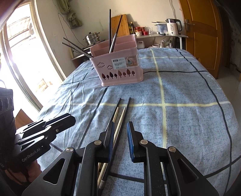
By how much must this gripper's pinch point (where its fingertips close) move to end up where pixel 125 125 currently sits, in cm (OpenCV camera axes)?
(1.0, 1.4, 5.7)

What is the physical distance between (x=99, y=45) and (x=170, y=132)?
351 millimetres

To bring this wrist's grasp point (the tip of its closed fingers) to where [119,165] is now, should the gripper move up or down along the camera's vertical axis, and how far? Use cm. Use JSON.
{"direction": "down", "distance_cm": 7.3}

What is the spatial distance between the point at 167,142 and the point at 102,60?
264 millimetres

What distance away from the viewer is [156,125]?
16.4 centimetres

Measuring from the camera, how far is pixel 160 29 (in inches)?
37.69

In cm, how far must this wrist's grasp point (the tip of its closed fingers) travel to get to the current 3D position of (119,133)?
5.5

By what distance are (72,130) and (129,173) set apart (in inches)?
6.73

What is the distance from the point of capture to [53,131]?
0.340ft

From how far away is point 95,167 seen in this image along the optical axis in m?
0.052

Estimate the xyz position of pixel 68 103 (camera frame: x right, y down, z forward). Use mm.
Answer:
(-189, 7, 307)

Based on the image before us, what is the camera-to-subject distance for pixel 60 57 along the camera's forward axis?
1161 millimetres

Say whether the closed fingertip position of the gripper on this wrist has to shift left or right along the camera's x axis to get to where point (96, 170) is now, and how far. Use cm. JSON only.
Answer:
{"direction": "left", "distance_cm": 1.8}

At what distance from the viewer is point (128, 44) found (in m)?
0.243

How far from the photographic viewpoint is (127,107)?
0.218 metres

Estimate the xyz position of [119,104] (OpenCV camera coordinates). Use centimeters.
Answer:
(-0.1, 0.9, 23.4)

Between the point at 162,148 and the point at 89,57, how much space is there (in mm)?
290

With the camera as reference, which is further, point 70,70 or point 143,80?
point 70,70

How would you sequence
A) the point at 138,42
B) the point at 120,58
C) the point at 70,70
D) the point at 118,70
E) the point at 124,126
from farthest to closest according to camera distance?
the point at 70,70
the point at 138,42
the point at 118,70
the point at 120,58
the point at 124,126

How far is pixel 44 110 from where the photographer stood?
13.31 inches

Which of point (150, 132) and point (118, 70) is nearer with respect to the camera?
point (150, 132)

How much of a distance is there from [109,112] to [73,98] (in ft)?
0.586

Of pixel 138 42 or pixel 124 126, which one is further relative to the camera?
pixel 138 42

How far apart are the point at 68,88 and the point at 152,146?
17.64 inches

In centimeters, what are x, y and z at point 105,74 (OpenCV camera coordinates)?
(-4.8, -8.7, 29.2)

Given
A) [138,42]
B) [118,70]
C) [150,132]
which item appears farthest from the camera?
[138,42]

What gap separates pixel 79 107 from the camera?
0.269 m
